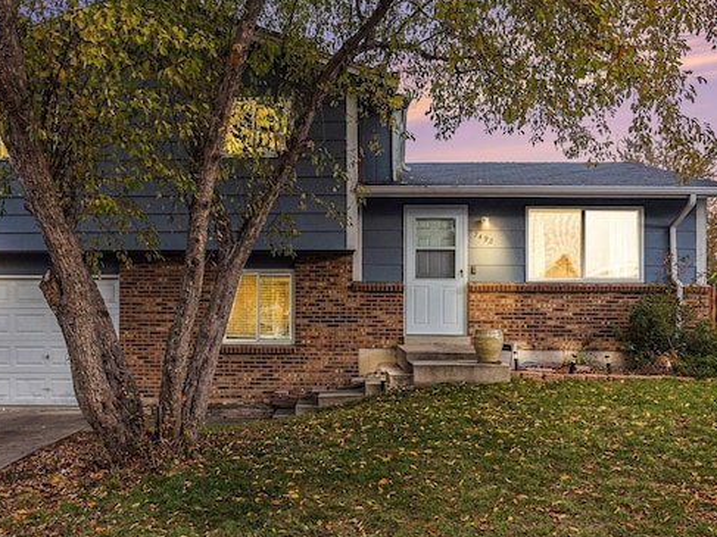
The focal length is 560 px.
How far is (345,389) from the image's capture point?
918 cm

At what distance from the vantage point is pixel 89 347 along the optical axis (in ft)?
16.1

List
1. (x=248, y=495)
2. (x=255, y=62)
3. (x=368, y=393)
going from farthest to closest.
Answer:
1. (x=368, y=393)
2. (x=255, y=62)
3. (x=248, y=495)

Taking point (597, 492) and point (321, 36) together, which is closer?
point (597, 492)

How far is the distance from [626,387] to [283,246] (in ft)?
17.1

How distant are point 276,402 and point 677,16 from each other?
23.9 ft

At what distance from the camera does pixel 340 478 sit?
4.94 meters

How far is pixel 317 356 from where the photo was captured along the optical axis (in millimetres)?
9297

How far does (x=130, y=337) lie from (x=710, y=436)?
806 centimetres

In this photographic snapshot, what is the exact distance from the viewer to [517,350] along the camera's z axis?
968 cm

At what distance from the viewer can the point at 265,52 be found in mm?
6622

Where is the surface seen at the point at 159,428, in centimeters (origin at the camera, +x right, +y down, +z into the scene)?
(-189, 152, 521)

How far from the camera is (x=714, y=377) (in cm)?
903

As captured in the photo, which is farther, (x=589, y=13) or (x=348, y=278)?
(x=348, y=278)

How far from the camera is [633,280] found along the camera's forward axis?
32.8ft

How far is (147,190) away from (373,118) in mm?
3817

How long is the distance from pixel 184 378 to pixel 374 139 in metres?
4.31

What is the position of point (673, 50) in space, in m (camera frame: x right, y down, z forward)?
(3.09, -2.15, 5.81)

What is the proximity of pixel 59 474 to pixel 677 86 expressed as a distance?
7.25 metres

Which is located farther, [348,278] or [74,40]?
[348,278]

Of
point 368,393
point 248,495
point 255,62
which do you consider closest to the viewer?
point 248,495

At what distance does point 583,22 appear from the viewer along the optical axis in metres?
5.57

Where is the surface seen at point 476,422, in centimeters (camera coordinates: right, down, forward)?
(129, 171, 636)
